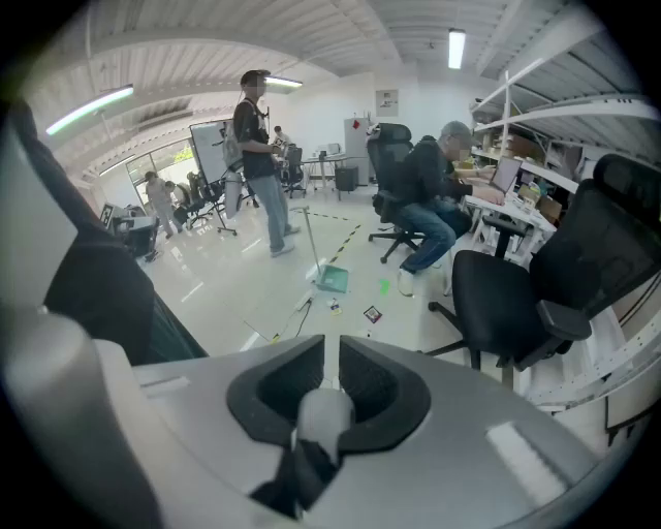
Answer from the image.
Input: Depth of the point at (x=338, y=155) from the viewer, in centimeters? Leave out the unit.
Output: 323.7
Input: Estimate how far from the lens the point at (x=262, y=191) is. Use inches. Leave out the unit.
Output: 50.8
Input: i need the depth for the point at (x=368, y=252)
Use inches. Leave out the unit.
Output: 63.4
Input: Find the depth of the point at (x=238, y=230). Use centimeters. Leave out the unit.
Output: 237.7
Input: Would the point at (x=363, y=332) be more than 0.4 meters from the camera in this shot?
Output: Yes.
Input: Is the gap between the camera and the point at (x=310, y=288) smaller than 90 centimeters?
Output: No.
